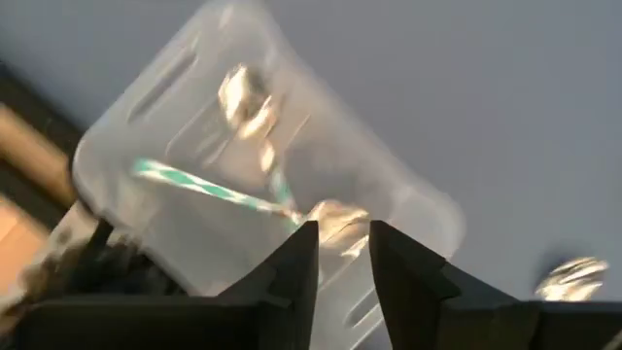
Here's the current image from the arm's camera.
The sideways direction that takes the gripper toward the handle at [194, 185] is left.
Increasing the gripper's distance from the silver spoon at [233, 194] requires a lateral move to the right.
